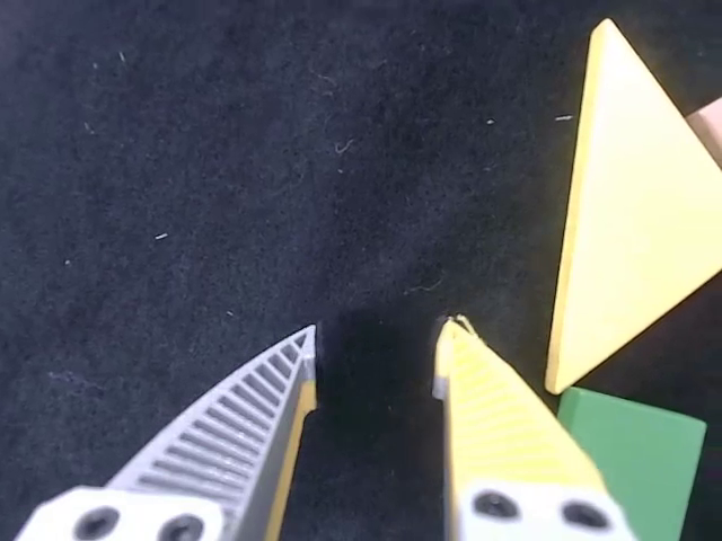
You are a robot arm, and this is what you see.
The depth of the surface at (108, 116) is 14 centimetres.
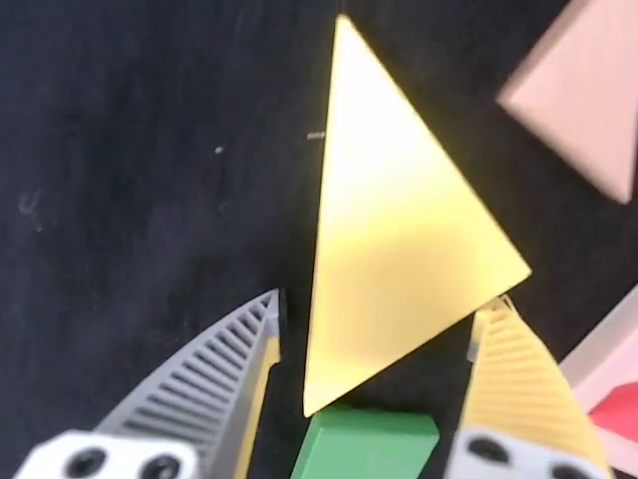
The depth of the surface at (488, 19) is 8 centimetres.
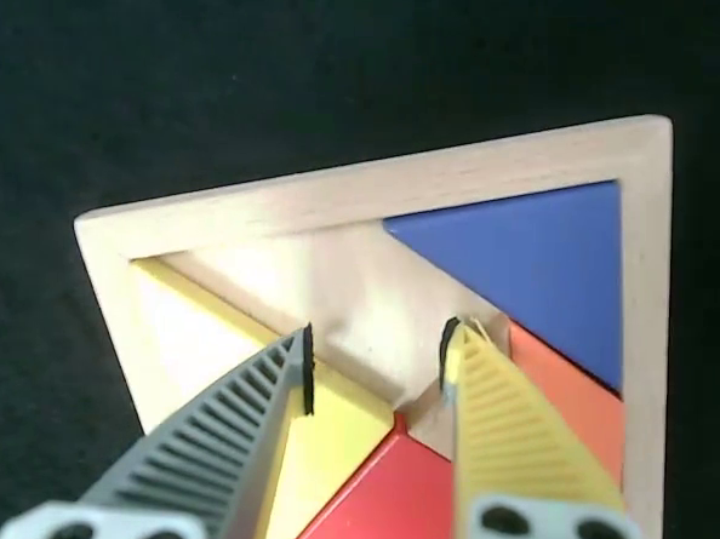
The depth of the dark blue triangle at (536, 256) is 12 centimetres.
